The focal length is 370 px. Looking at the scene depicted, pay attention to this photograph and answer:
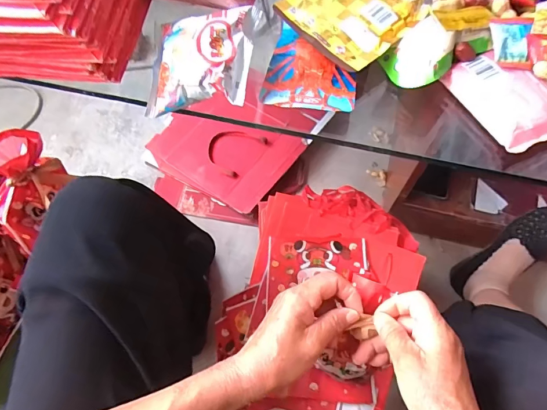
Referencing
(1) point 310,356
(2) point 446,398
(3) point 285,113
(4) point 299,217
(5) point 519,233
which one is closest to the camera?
(2) point 446,398

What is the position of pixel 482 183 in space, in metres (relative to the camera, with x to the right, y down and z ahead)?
(0.429, -0.044, 0.759)

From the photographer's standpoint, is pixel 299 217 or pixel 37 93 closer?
pixel 299 217

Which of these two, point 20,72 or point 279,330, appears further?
point 20,72

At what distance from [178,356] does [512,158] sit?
42.8 centimetres

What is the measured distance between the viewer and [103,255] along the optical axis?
1.063ft

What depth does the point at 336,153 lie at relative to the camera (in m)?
0.940

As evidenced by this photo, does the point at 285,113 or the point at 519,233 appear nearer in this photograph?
the point at 519,233

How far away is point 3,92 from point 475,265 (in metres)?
1.251

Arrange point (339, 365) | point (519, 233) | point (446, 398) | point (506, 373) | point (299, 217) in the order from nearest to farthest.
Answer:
point (446, 398), point (506, 373), point (339, 365), point (299, 217), point (519, 233)

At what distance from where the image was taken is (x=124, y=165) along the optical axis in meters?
0.930

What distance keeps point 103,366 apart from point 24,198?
27.2 centimetres

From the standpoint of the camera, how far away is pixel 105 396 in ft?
0.995

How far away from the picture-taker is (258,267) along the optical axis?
0.576 meters

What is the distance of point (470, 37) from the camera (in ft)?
1.287

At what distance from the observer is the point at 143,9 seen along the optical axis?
0.455 m

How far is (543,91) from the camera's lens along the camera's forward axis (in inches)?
14.85

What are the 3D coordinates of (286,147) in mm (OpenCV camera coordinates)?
(32, -138, 891)

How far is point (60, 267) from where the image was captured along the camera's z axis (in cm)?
30.6

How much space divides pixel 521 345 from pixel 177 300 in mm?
387

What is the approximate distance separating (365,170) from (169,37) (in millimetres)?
638

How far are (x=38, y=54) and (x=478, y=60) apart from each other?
0.459m

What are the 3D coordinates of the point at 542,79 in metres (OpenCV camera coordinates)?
(0.278, -0.129, 0.385)
